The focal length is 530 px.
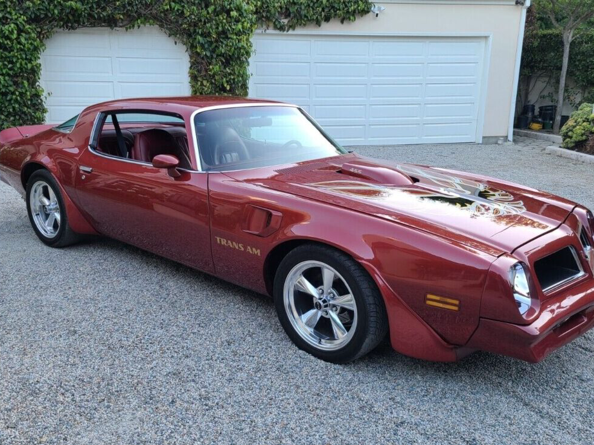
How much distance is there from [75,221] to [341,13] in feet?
26.4

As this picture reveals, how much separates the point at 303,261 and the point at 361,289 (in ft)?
1.28

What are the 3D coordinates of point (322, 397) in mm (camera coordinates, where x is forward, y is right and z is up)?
(2578, 126, -859)

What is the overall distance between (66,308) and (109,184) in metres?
0.98

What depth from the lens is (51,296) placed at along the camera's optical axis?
3702 mm

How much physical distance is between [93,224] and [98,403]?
2145 mm

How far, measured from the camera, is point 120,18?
9.55 m

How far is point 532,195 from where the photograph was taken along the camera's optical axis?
3.36 meters

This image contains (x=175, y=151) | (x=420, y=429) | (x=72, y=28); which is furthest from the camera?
(x=72, y=28)

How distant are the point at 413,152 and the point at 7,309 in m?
8.80

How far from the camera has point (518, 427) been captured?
2.36 metres

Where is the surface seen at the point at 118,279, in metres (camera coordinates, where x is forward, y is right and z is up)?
(4.02, -1.37, -0.44)

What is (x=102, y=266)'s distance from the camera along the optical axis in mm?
4292

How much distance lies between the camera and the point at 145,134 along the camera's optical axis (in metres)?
4.13

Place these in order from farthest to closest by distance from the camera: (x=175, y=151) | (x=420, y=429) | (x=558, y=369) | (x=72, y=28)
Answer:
(x=72, y=28) > (x=175, y=151) > (x=558, y=369) > (x=420, y=429)

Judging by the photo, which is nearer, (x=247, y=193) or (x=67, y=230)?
(x=247, y=193)

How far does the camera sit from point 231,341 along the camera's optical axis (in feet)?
10.2

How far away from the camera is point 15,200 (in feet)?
21.8

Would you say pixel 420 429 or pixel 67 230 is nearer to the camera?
pixel 420 429

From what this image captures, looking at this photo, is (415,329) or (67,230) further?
(67,230)

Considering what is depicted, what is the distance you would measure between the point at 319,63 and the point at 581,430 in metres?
9.73

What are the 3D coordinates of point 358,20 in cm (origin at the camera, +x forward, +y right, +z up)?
(1092, 129, 419)

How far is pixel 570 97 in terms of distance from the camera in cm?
1509
